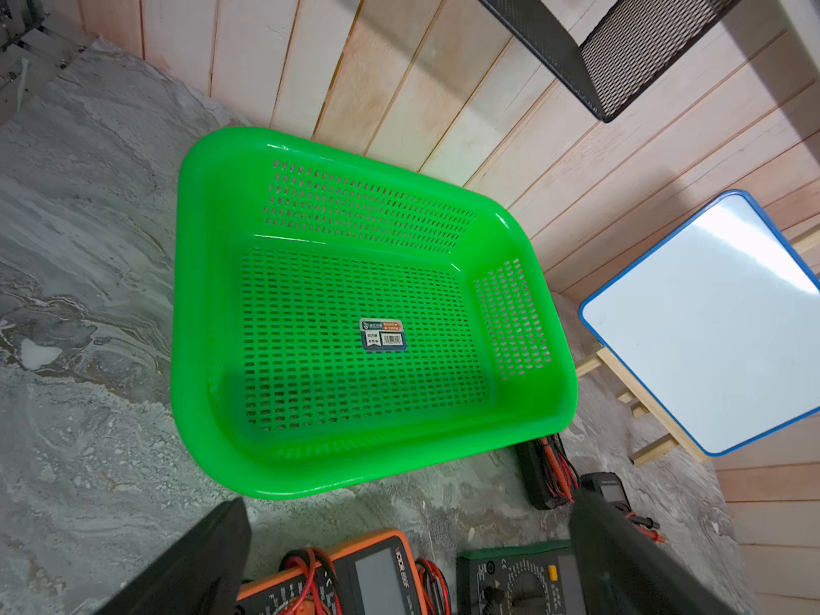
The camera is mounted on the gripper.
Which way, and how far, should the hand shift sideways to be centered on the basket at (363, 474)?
I'd say 0.030 m left.
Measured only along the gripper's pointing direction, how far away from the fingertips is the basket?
Looks like 0.091 m.
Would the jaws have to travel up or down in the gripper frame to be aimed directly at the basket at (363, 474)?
Move the gripper down.
